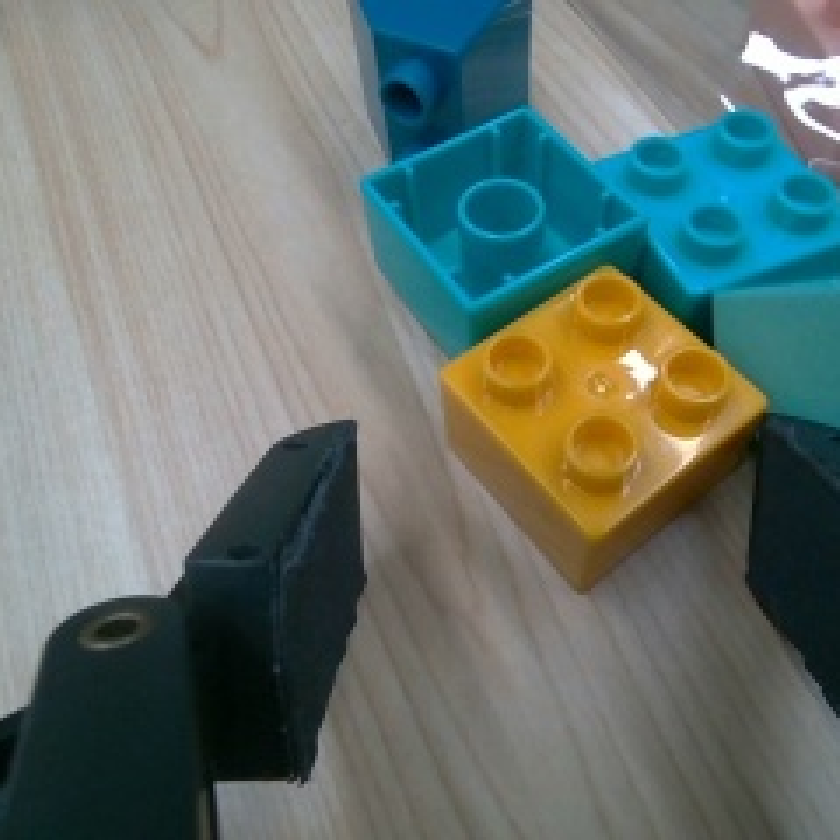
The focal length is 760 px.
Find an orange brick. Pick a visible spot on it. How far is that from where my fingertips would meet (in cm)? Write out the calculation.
Where the fingertips would meet: pixel (555, 465), depth: about 11.2 cm
Orange brick: pixel (603, 411), depth: about 9.9 cm
Ahead = object depth - fingertip depth = 9.9 - 11.2 = -1.3 cm
Right of the fingertips: about 0.5 cm
Down from the fingertips: about -0.8 cm
Total distance = sqrt(ahead^2 + right^2 + down^2) = sqrt((-1.3)^2 + 0.5^2 + (-0.8)^2) = 1.6 cm
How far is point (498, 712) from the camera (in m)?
0.098
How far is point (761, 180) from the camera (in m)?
0.120
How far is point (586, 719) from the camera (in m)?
0.097
